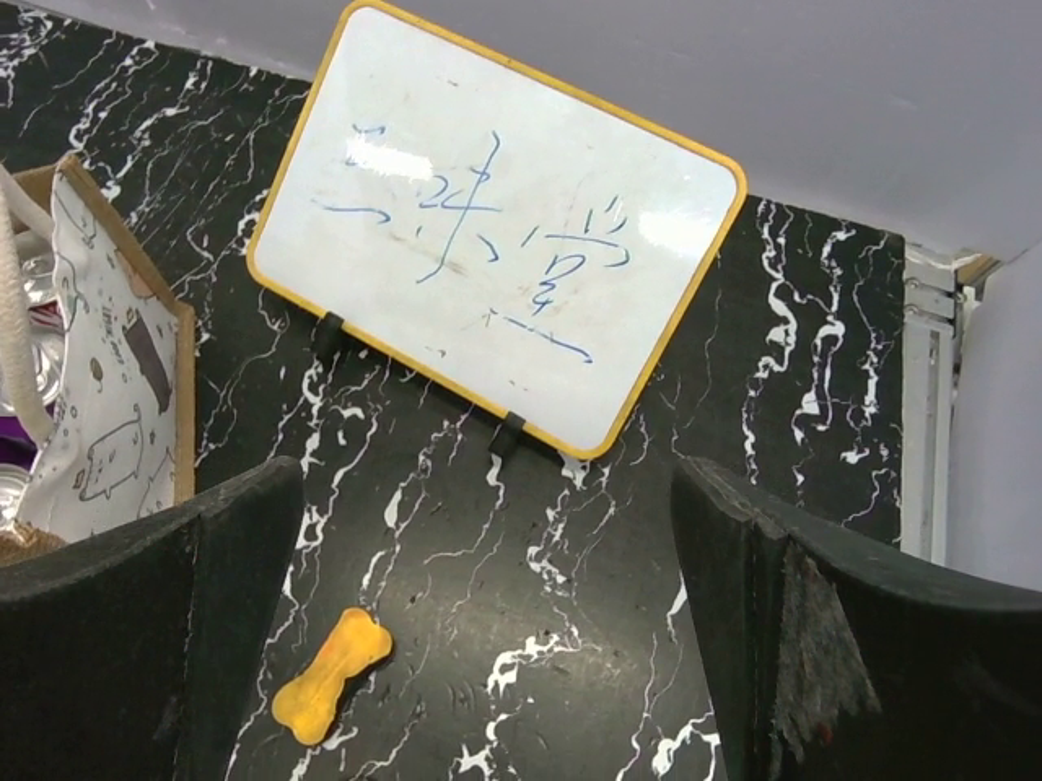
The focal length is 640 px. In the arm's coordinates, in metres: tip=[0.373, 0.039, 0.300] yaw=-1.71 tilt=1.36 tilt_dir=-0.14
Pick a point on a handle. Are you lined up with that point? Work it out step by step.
Handle: at (17, 332)
Going straight down, the gripper lands at: (477, 634)
Gap right in the image ≈ -0.177 m
Gap up in the image ≈ 0.078 m
Image right, in the arm's axes = (cos(yaw), sin(yaw)) = (cos(-1.71), sin(-1.71)) = (-0.139, -0.990)
Image up, in the arm's axes = (-sin(yaw), cos(yaw)) = (0.990, -0.139)
Move = gap right × image right + gap up × image up = -0.177 × (-0.139, -0.990) + 0.078 × (0.990, -0.139) = (0.102, 0.164) m
Goal = tip + move = (0.373, 0.039) + (0.102, 0.164) = (0.475, 0.203) m
Length of the move = √(0.102² + 0.164²) = 0.193 m
Lined up (within 0.02 m)? 0.193 ≥ 0.02, so no
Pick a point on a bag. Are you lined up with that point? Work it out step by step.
Bag: at (109, 430)
Going straight down, the gripper lands at: (477, 634)
Gap right in the image ≈ -0.190 m
Gap up in the image ≈ 0.082 m
Image right, in the arm's axes = (cos(yaw), sin(yaw)) = (cos(-1.71), sin(-1.71)) = (-0.139, -0.990)
Image up, in the arm's axes = (-sin(yaw), cos(yaw)) = (0.990, -0.139)
Move = gap right × image right + gap up × image up = -0.190 × (-0.139, -0.990) + 0.082 × (0.990, -0.139) = (0.108, 0.177) m
Goal = tip + move = (0.373, 0.039) + (0.108, 0.177) = (0.481, 0.216) m
Length of the move = √(0.108² + 0.177²) = 0.207 m
Lined up (within 0.02 m)? 0.207 ≥ 0.02, so no
